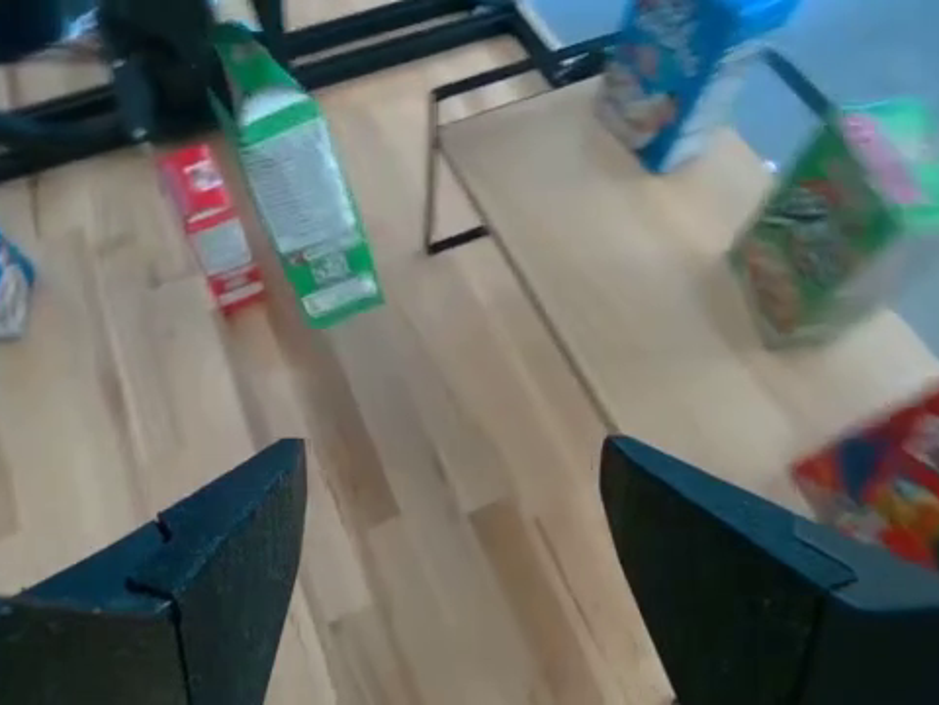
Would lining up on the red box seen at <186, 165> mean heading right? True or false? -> False
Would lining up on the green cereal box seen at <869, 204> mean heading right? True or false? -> True
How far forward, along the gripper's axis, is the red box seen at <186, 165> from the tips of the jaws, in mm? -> 391 millimetres more.
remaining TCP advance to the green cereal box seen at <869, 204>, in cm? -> 19.4 centimetres ahead.
